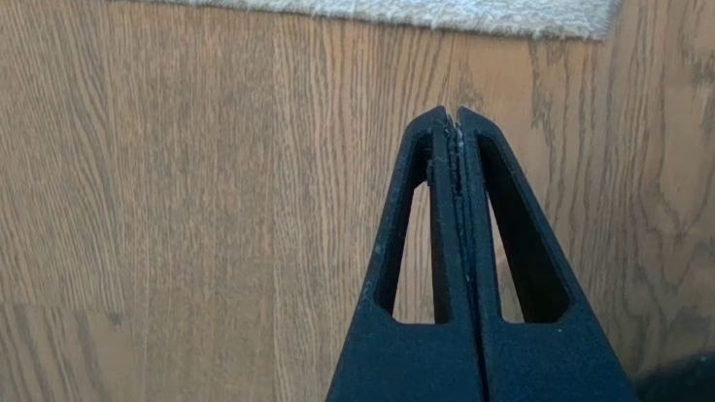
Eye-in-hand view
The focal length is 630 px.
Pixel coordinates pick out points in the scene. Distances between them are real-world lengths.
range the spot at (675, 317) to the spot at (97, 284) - 0.504 metres
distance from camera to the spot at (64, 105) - 0.492 metres
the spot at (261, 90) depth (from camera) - 0.469 metres
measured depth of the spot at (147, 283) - 0.565 metres
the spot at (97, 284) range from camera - 0.573 metres
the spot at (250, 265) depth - 0.544 metres
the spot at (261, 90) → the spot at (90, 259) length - 0.226 metres
